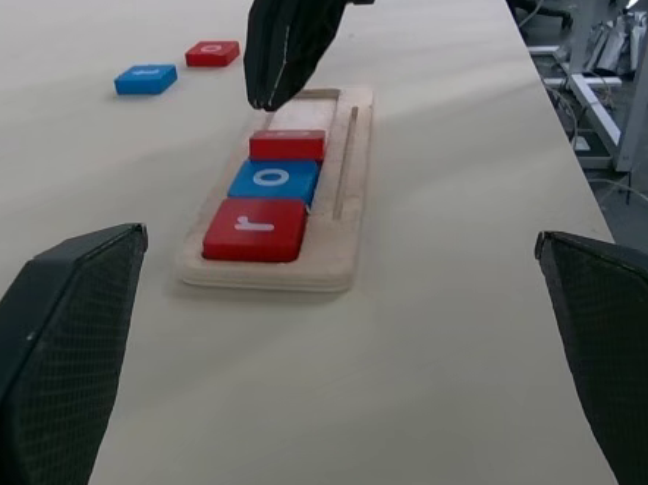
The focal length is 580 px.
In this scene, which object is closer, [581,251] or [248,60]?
[581,251]

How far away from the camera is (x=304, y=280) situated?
188mm

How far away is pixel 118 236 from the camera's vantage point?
8.7 centimetres

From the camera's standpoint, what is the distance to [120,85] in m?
0.35

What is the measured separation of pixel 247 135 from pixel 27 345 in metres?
0.21

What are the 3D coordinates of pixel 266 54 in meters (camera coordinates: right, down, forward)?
(-0.023, -0.075, 0.226)

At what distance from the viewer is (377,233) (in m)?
0.22

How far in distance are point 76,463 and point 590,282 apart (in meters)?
0.08

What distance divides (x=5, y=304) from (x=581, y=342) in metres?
0.08

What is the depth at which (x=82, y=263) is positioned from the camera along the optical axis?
0.07 metres

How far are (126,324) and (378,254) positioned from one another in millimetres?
125

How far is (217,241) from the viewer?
0.20 m

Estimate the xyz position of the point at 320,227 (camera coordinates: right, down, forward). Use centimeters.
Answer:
(-0.1, -0.5, 20.8)

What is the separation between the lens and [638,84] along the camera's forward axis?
4.585ft

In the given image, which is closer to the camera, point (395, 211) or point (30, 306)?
point (30, 306)

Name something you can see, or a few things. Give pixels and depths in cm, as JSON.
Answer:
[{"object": "wooden tray", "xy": [348, 201], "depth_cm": 21.9}]

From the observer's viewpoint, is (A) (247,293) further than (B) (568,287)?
Yes

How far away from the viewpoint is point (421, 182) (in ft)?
0.79
